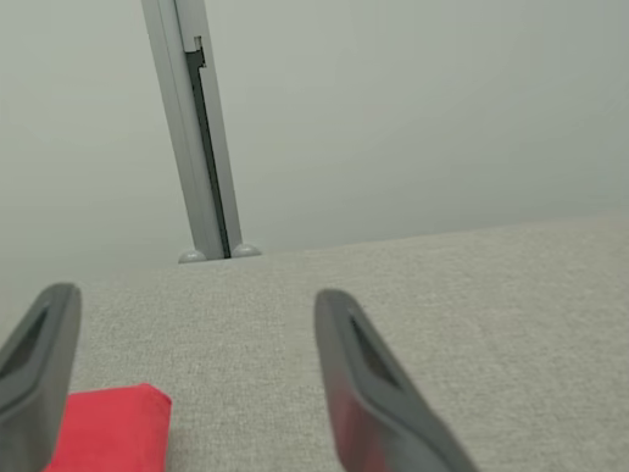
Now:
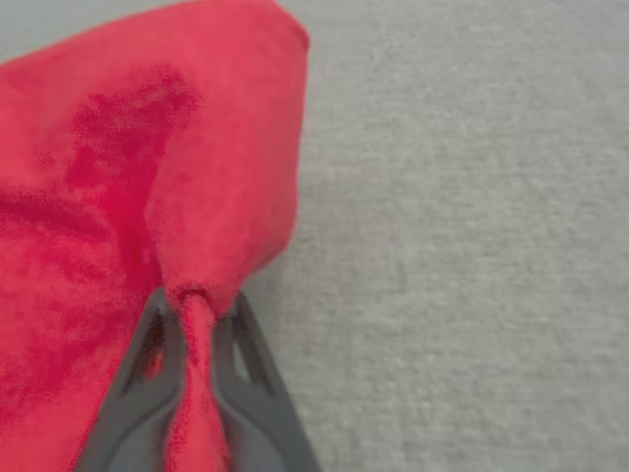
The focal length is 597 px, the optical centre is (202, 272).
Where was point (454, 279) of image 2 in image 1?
hidden
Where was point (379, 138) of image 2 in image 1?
hidden
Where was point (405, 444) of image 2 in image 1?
out of view
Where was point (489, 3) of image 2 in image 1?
[428, 278]
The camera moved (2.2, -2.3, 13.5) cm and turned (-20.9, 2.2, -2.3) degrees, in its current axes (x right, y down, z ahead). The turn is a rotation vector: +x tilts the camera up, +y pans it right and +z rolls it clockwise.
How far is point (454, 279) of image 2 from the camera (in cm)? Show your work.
Match in image 1: hidden, so can't triangulate
Depth ≈ 13.1 cm
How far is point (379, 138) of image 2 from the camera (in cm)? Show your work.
Match in image 1: hidden, so can't triangulate
Depth ≈ 16.6 cm
